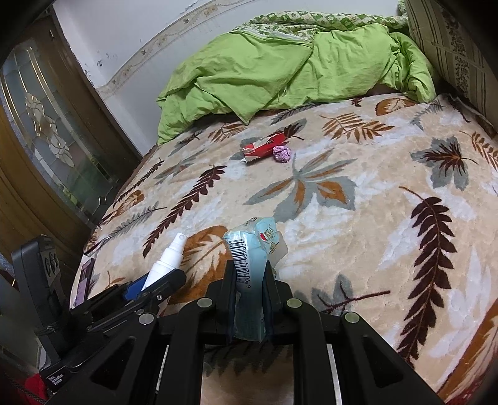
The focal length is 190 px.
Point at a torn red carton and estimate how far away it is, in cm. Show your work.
Location: (261, 148)
Edge pixels: (244, 156), (286, 137)
Size in pixels = √((286 − 244)² + (156 − 137)²) = 46 px
Physical size ≈ 8.0 cm
Depth = focal length × physical size ÷ size in pixels = 190 × 8.0 ÷ 46 = 33.0 cm
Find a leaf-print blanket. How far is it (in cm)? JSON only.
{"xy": [382, 204], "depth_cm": 18.0}
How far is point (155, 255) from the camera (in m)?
0.275
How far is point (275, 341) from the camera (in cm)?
6.4
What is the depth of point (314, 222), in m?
0.209
